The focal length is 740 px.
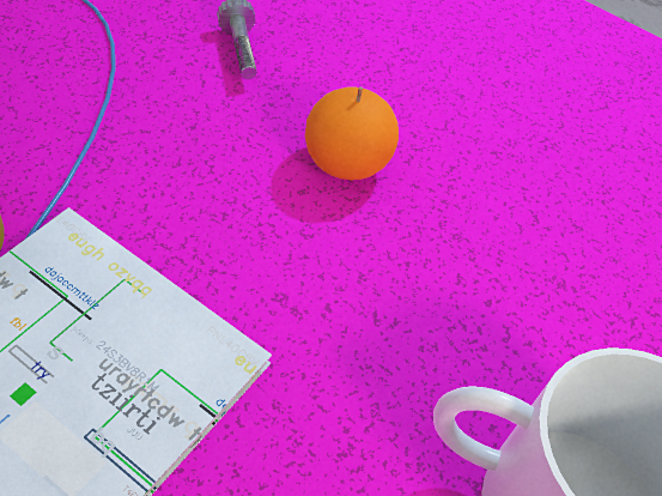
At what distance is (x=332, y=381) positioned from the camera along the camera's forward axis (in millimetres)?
396

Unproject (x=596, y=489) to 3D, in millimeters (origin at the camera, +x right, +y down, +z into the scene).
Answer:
(130, 118, 374)

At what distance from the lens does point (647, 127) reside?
0.558m

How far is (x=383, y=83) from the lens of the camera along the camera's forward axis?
55.3 centimetres

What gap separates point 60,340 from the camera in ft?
1.243

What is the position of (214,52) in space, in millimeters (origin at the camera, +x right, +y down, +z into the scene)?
(-88, -148, 552)

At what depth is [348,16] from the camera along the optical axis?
601 millimetres

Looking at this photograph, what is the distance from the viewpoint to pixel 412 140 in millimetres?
518

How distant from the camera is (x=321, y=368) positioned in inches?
15.73

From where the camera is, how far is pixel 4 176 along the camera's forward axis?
45.3 cm

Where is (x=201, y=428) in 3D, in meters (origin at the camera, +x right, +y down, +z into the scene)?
(-0.063, 0.087, 0.360)

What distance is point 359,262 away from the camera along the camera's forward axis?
44.6 cm

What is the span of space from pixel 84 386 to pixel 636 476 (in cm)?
27.8
